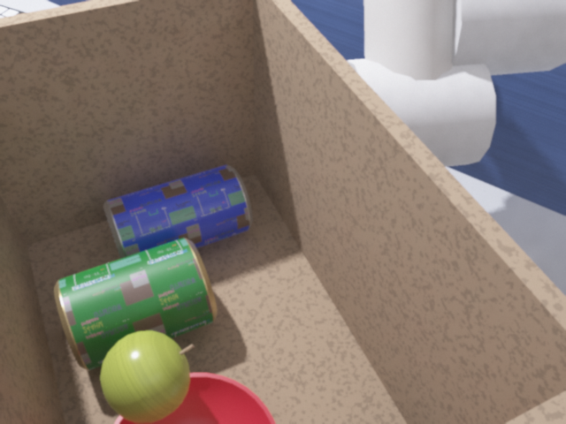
Input: Please determine whether pixel (10, 278) is closer to the camera than the can at (180, 212). Return a boolean.
Output: true
Input: How far back from the lens is pixel (84, 217)? [millimetres]
Output: It's roughly 527 millimetres from the lens.
Input: Which has the lower depth value, pixel (277, 132) or pixel (466, 42)?
Output: pixel (466, 42)
Input: how far is pixel (277, 132) from the can at (180, 212) in real life
[millimetres]
Output: That's roughly 110 millimetres.
Input: Give an estimate of the distance between pixel (84, 217) and pixel (404, 409). [millimetres]
Output: About 337 millimetres apart.
